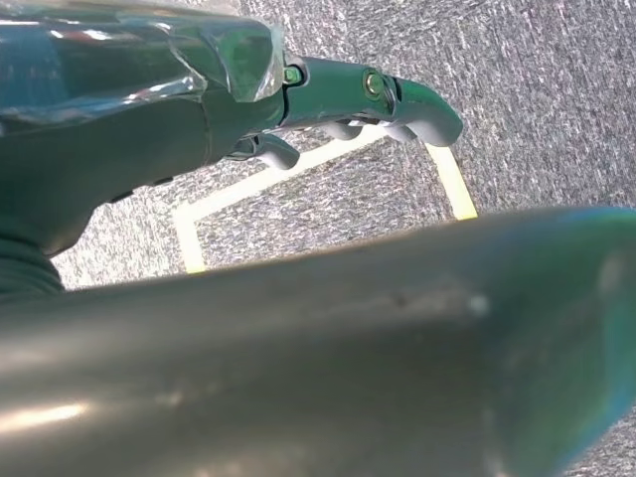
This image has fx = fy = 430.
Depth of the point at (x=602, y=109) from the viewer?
50.8 cm or so.
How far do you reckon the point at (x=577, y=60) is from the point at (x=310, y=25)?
The distance is about 37.9 cm.
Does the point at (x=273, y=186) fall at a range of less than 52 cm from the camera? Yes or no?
no
